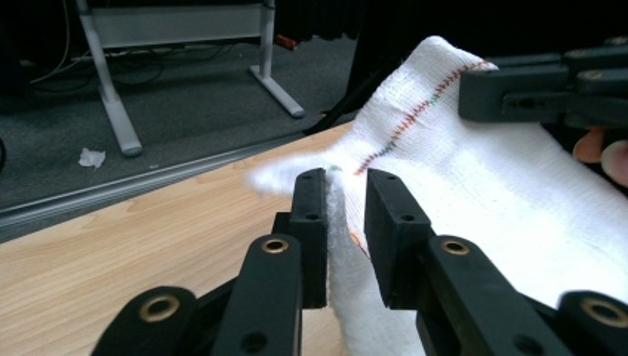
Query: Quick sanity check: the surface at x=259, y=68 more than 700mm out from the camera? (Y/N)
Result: Y
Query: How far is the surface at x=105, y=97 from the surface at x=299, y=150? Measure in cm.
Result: Around 131.9cm, point to point.
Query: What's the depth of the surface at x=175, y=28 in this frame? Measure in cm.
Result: Around 139.4cm.
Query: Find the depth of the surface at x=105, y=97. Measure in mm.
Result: Estimated at 1370mm.
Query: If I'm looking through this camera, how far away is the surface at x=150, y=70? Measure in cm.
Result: Roughly 166.5cm.
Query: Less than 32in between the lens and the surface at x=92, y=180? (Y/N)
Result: N
